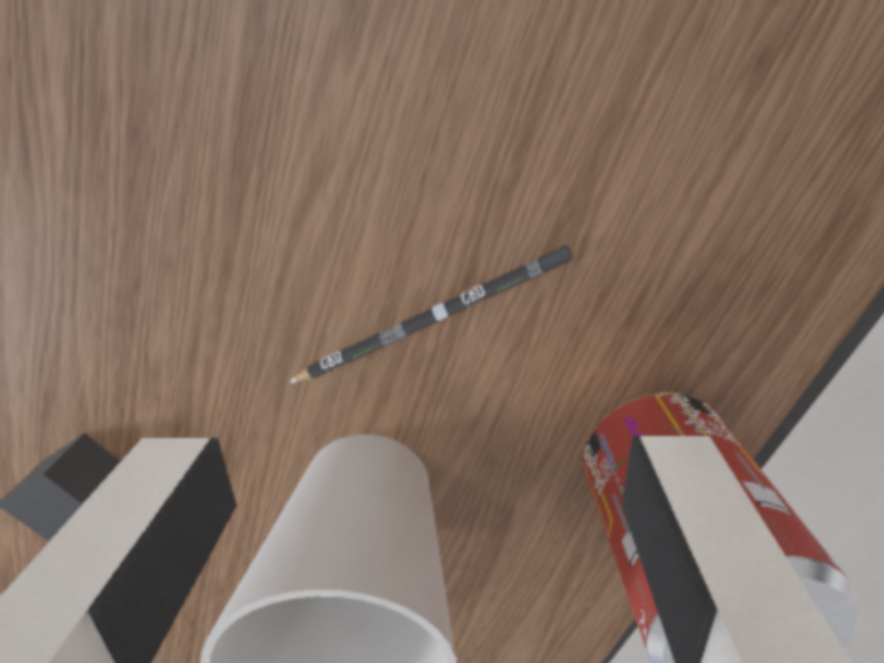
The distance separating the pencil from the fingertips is 129 millimeters.
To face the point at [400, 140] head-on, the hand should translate 19 millimeters to the left and 51 millimeters up.
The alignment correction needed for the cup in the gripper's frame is 35 millimeters to the left and 76 millimeters down.
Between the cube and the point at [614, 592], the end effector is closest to the cube.
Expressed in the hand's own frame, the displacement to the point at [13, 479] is 227 millimeters to the left, 111 millimeters down and 123 millimeters forward.
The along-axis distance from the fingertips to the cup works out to 47 millimeters.
